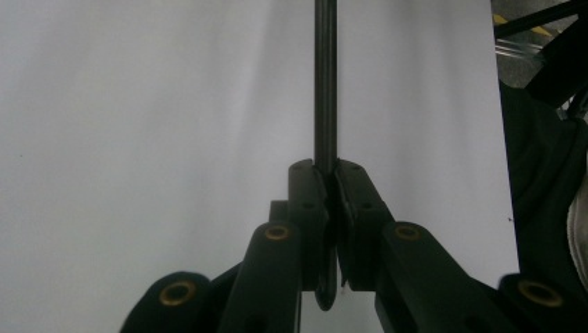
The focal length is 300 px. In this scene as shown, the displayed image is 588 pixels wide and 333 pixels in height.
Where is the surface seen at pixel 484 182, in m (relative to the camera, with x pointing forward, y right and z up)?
(0.184, 0.118, -0.010)

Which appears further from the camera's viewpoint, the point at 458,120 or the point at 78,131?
the point at 458,120

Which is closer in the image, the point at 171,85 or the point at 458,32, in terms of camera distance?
the point at 171,85

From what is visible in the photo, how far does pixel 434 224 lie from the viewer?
16.9cm

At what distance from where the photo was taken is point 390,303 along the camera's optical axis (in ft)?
0.22

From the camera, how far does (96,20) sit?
0.20 meters

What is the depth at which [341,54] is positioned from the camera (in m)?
0.21

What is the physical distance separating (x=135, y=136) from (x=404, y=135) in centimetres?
16.0

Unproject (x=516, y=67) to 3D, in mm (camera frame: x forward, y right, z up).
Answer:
(1142, 858, 378)

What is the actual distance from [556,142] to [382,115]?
0.772 ft

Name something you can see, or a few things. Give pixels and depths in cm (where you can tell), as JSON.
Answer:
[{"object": "white table", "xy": [139, 125], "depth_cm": 17.0}, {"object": "pen", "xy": [326, 83]}]

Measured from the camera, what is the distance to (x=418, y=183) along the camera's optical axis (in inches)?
7.00

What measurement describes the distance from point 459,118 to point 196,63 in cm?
17.7

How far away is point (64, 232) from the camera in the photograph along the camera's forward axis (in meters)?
0.14

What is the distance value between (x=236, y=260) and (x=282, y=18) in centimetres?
16.9

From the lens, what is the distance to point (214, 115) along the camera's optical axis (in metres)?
0.18

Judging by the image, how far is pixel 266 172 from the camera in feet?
0.55

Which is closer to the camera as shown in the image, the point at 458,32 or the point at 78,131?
the point at 78,131
